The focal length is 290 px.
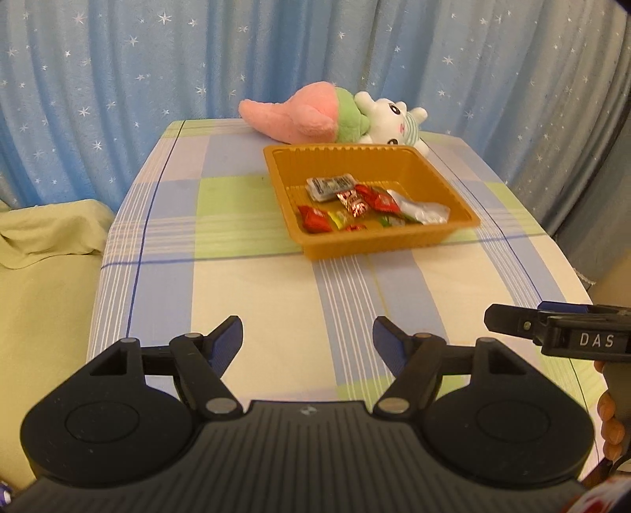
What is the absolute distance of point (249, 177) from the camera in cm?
48.0

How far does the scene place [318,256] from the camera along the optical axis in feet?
1.20

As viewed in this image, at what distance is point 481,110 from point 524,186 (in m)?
0.57

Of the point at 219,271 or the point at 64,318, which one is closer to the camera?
the point at 219,271

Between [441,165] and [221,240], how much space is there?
50.3cm

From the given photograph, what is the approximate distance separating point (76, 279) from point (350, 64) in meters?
0.94

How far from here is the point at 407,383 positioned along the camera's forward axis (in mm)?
69

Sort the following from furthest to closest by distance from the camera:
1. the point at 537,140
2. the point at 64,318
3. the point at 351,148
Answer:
the point at 537,140 → the point at 64,318 → the point at 351,148

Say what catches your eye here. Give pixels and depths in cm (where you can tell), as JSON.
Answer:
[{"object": "orange plastic tray", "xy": [441, 189], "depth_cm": 42.5}, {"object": "grey packet", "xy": [329, 185], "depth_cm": 44.8}, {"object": "silver wrapper", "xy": [424, 208], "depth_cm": 41.0}, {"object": "pale green cloth", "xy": [43, 245]}]

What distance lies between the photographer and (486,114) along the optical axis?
800mm

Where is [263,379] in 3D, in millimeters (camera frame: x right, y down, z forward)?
(-45, 127, 269)

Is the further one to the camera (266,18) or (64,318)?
(64,318)

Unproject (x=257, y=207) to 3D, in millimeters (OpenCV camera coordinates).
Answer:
(-76, -64, 430)

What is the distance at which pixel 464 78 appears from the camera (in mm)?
643

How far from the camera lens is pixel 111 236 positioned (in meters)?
0.36

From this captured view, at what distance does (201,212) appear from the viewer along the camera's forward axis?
16.19 inches

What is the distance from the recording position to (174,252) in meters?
0.36

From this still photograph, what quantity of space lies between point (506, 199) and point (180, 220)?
65.3cm
